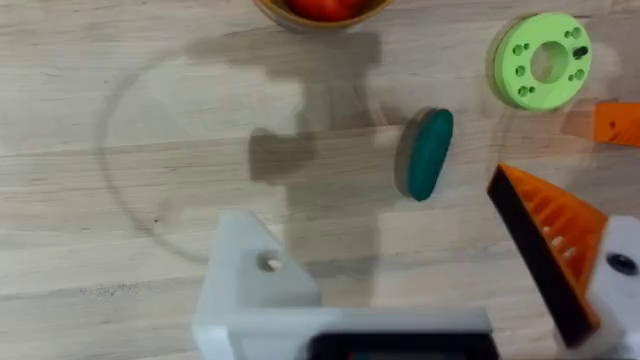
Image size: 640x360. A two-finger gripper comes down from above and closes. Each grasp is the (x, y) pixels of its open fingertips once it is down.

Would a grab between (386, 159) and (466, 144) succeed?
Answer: Yes

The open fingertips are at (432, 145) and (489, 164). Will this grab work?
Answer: No

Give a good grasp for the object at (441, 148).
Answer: [[400, 147], [448, 162]]

